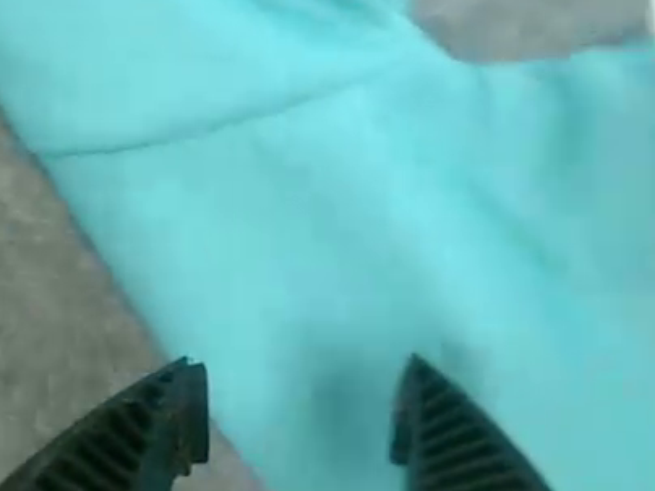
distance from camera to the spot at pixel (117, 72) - 15 cm
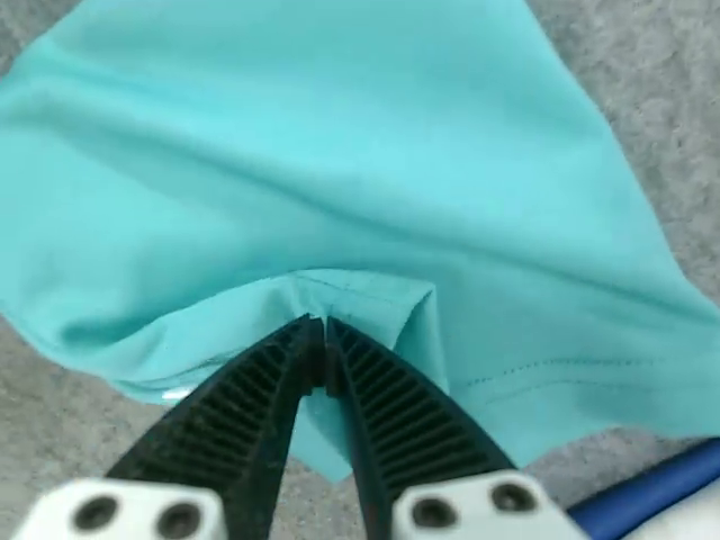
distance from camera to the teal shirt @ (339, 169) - 13 cm
